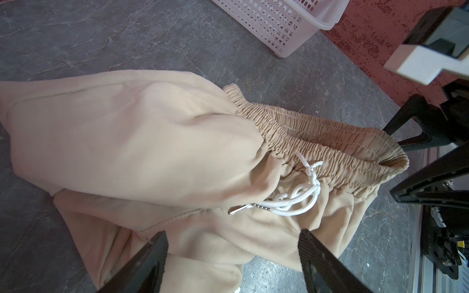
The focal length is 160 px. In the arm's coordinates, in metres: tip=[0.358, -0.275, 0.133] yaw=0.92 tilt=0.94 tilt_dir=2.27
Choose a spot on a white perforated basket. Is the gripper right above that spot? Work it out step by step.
White perforated basket: pixel (284, 22)
Spot straight below the gripper: (201, 235)
Gap right in the image ≈ 0.116 m
Gap up in the image ≈ 0.327 m
Image right, in the arm's axes = (cos(yaw), sin(yaw)) = (cos(0.92), sin(0.92)) = (0.606, 0.796)
Image up, in the arm's axes = (-sin(yaw), cos(yaw)) = (-0.796, 0.606)
Move = gap right * image right + gap up * image up = 0.116 * (0.606, 0.796) + 0.327 * (-0.796, 0.606) = (-0.190, 0.290) m
Goal = tip + move = (0.358, -0.275) + (-0.190, 0.290) = (0.168, 0.015) m
Distance to move = sqrt((-0.190)^2 + 0.290^2) = 0.347 m
Lined up (within 0.02 m)? 0.347 >= 0.02, so no
